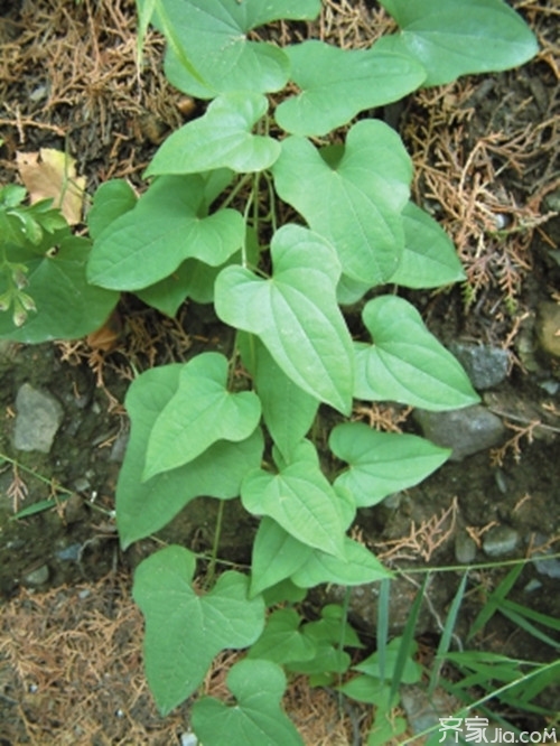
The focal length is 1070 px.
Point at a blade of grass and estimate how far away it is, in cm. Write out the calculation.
Position in the image: (407, 640)
Opposite edges: (390, 701), (428, 574)
Size in the image = √((428 − 390)² + (701 − 574)²) = 133 px
Actual size ≈ 6.6 cm
Distance = focal length × actual size ÷ size in the image = 1070 × 6.6 ÷ 133 = 53.1 cm
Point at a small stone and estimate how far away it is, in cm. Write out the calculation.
Position in the image: (462, 429)
Opposite edges: (418, 423), (503, 434)
Size in the image = √((503 − 418)² + (434 − 423)²) = 86 px
Actual size ≈ 4.4 cm
Distance = focal length × actual size ÷ size in the image = 1070 × 4.4 ÷ 86 = 54.7 cm
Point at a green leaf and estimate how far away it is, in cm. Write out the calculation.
Position in the image: (296, 313)
Opposite edges: (273, 236), (343, 411)
Size in the image = √((343 − 273)² + (411 − 236)²) = 188 px
Actual size ≈ 7.9 cm
Distance = focal length × actual size ÷ size in the image = 1070 × 7.9 ÷ 188 = 45.0 cm
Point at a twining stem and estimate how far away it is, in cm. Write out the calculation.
Position in the image: (215, 544)
Opposite edges: (208, 586), (222, 500)
Size in the image = √((222 − 208)² + (586 − 500)²) = 87 px
Actual size ≈ 4.3 cm
Distance = focal length × actual size ÷ size in the image = 1070 × 4.3 ÷ 87 = 52.9 cm
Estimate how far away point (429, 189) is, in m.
0.530
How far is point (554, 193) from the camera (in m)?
0.529
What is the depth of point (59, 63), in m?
0.537
